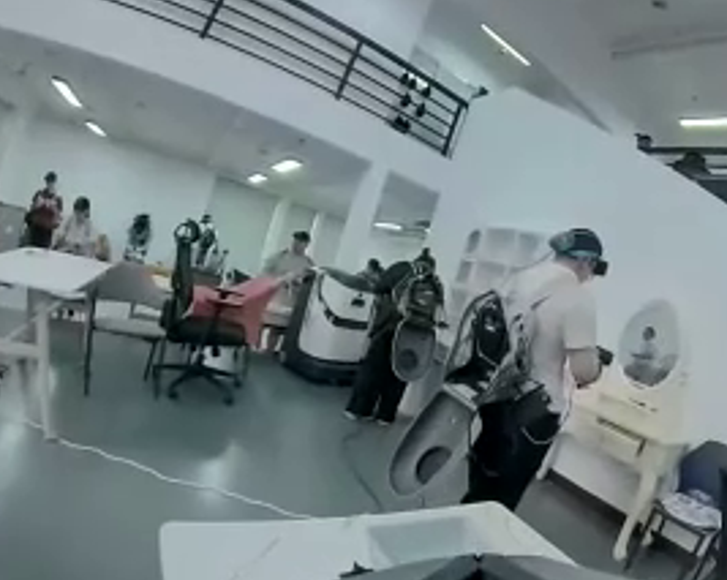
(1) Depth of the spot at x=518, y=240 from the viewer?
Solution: About 3.31 m from the camera.
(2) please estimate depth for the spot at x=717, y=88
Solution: It's roughly 4.10 m from the lens.
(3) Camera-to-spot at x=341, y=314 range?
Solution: Close to 3.83 m.
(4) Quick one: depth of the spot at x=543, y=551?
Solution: I'd estimate 0.66 m.
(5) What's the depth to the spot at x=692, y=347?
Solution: I'd estimate 2.01 m.
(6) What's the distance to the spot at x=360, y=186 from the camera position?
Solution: Looks like 4.62 m.
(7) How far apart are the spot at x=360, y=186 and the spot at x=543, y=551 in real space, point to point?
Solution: Around 4.32 m.
